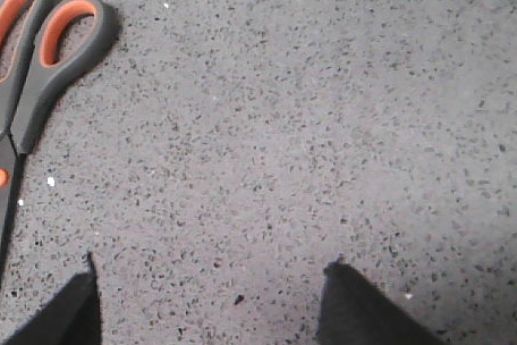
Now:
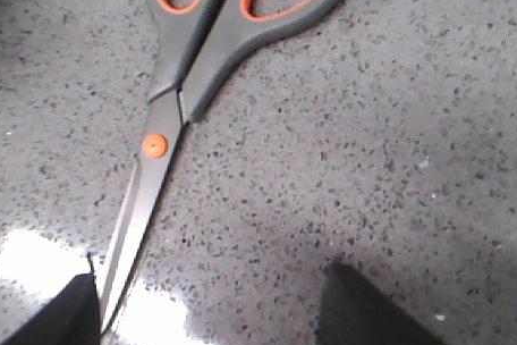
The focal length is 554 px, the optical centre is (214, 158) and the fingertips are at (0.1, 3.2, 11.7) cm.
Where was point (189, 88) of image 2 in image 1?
[16, 129]
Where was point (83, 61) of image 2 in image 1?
out of view
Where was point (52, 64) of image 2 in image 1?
out of view
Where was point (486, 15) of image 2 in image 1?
[213, 10]
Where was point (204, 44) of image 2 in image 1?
[21, 96]
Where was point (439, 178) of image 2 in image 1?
[211, 122]
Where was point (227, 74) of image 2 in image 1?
[45, 112]
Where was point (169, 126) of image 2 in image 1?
[6, 161]
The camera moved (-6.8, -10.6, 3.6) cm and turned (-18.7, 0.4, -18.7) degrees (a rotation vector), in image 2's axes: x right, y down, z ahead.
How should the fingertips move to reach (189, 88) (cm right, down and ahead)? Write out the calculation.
In image 1: (16, 129)
Lens distortion: small
Corrected for the turn = (16, 129) rotated by (18.7, -0.4, 18.7) degrees = (46, -131)
Disparity in y = -131 - 88 = -219 px
Pixels from centre = -131 - 158 = -289 px
Depth = (focal length * move down - pixels from centre * move ahead) / disparity = (554 * (-10.6) - (-289) * 3.6) / (-219) = (-5872.4 - (-1040.4)) / (-219) = -4832 / (-219) = 22.1 cm
Right of the camera = (x - centre x) * depth / focal length = (189 - 214) * 22.1 / 554 = -1.0 cm
Down from the camera = (y - centre y) * depth / focal length = (88 - 158) * 22.1 / 554 = -2.8 cm
From the fingertips = (right, down, depth) - fingertips = (-1.0, -2.8, 22.1) - (0.1, 3.2, 11.7) = (-1.1, -6.0, 10.4) cm
Between the fingers? no
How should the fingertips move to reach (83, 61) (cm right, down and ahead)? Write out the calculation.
In image 1: out of view, so can't triangulate
Depth by eye ~ 24.1 cm
Right of the camera = (x - centre x) * depth / focal length = (83 - 214) * 24.1 / 554 = -5.7 cm
Down from the camera = (y - centre y) * depth / focal length = (61 - 158) * 24.1 / 554 = -4.2 cm
From the fingertips = (right, down, depth) - fingertips = (-5.7, -4.2, 24.1) - (0.1, 3.2, 11.7) = (-5.8, -7.4, 12.4) cm
Between the fingers? no
